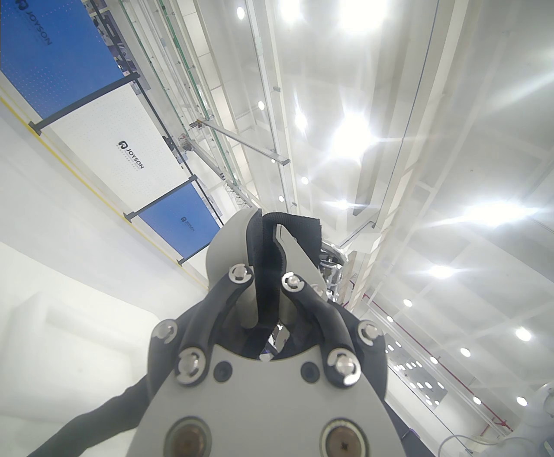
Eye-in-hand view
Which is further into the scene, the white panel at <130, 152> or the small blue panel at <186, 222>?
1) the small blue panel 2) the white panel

1

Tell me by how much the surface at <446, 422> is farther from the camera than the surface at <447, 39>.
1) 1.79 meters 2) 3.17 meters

2

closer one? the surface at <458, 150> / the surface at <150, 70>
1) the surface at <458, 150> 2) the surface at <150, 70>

1

